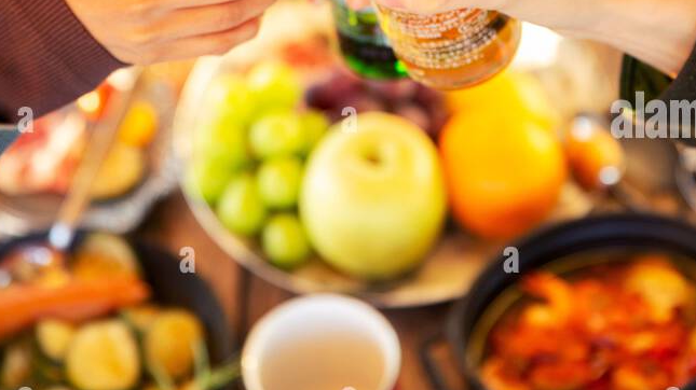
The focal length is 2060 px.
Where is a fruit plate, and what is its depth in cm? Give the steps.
Pixel: (321, 59)
Edges: (203, 59), (459, 295)
Size in pixels = sqrt((459 - 203)^2 + (295 - 59)^2) = 348 px
True size ≈ 21.2 cm
Distance = focal length * true size / size in pixels = 2060 * 21.2 / 348 = 125.5 cm
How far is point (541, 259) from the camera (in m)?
1.181
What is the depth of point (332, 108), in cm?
129.8
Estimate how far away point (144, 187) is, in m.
1.281
